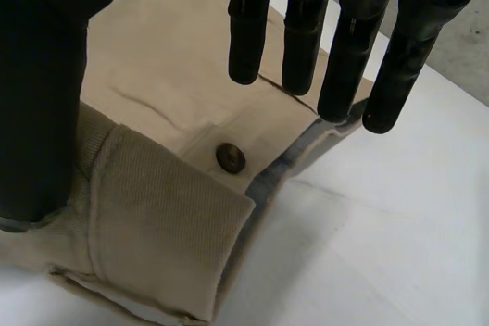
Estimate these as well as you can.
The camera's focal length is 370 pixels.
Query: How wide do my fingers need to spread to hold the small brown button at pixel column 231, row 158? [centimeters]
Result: 2.1 centimeters
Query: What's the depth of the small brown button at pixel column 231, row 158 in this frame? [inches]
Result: 8.2 inches
